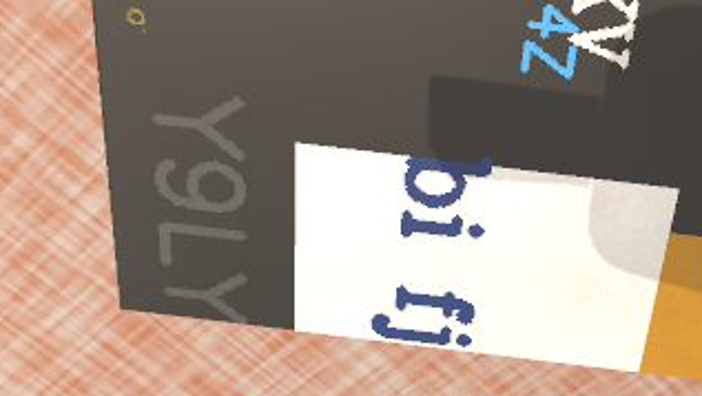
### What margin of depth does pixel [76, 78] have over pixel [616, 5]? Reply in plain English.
My estimate is 11.8 cm.

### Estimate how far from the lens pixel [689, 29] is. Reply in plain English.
It's 17.9 cm away.

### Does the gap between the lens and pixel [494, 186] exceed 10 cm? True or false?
True.

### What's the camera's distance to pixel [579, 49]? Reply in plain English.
I'd say 18.4 cm.

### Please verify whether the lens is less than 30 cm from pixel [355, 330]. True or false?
True.

